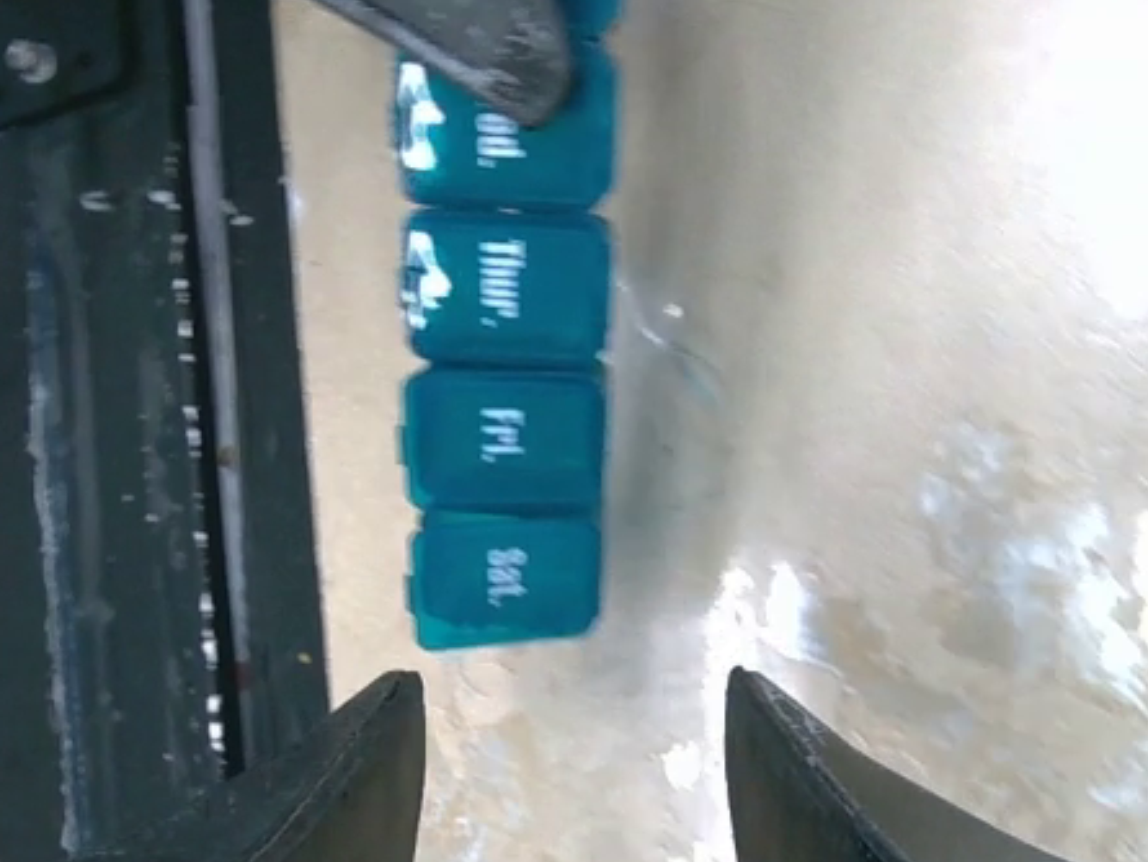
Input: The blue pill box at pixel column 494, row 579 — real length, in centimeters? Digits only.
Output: 3.9
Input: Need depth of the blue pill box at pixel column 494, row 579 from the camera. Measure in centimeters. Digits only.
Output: 21.0
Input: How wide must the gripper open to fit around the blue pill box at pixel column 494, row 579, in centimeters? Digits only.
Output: 2.6
